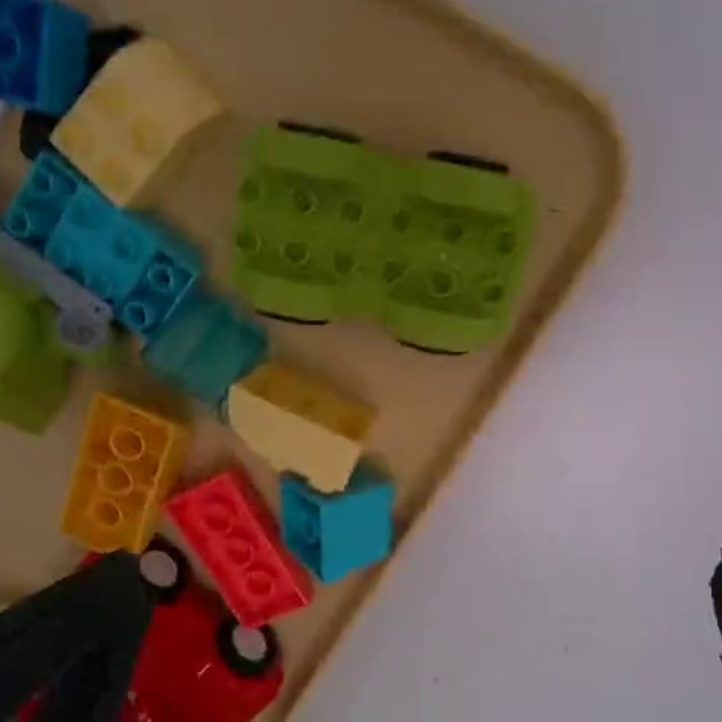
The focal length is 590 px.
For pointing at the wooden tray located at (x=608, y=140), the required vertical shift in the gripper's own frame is up.
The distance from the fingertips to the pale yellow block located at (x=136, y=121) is 17.0cm.
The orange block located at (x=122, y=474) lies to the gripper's left.
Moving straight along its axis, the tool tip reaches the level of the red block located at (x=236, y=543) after 10.7cm.
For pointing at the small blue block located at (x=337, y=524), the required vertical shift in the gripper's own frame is down.
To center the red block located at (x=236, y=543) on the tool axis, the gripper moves 7.7cm to the left and 9.2cm down.
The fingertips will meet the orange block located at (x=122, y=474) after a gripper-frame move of 11.5cm to the left, 5.9cm down and 10.8cm forward.
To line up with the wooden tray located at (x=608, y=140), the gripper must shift right.
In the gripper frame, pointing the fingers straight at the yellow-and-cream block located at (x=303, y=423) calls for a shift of 4.2cm to the left and 2.9cm down.
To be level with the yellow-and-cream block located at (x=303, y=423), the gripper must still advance 9.5cm.
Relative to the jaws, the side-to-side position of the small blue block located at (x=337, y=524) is 3.3cm to the left.
